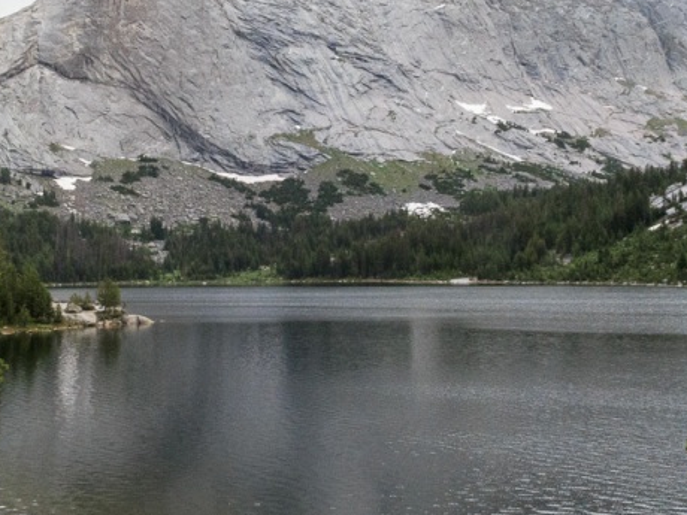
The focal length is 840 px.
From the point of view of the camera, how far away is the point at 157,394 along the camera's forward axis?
231 ft

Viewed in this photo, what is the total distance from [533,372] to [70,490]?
4827 cm

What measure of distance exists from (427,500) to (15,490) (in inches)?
812

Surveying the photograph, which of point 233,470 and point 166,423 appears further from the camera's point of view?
point 166,423

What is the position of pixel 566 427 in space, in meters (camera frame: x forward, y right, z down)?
(56.90, 14.23, 10.92)

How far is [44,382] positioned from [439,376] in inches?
1427

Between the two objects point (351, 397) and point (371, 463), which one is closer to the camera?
point (371, 463)

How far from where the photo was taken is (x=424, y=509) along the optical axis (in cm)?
4032

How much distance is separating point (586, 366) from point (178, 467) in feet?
156

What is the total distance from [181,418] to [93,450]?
34.4 ft

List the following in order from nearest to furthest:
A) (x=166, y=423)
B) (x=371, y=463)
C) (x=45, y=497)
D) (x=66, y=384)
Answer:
(x=45, y=497)
(x=371, y=463)
(x=166, y=423)
(x=66, y=384)

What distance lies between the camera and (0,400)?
6621cm

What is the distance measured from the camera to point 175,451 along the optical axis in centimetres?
5095

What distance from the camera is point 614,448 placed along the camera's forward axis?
2021 inches

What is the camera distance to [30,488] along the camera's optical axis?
139 feet

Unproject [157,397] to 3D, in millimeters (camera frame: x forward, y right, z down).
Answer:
(69076, -15455, 11634)

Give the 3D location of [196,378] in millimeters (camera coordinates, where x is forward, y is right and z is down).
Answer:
(79239, -14002, 11449)

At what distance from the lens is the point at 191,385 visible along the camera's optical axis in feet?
246

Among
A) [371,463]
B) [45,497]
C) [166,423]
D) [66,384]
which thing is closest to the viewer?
[45,497]

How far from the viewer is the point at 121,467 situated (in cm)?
4693

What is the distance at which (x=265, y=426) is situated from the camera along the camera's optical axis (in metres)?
58.2

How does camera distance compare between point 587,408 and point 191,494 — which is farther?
point 587,408

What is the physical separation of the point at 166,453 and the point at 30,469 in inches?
319
